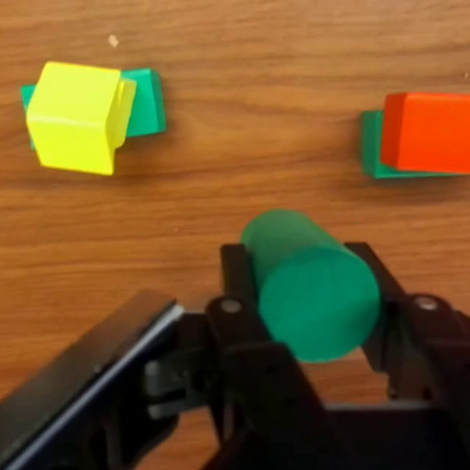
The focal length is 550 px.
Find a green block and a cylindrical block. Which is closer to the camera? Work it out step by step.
Green block: pixel (146, 121), depth ≈ 25.1 cm
Cylindrical block: pixel (318, 291), depth ≈ 14.0 cm
Depths: 14.0 < 25.1
Closer: cylindrical block
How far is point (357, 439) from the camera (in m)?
0.088
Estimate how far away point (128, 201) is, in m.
0.289
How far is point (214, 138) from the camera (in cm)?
28.0
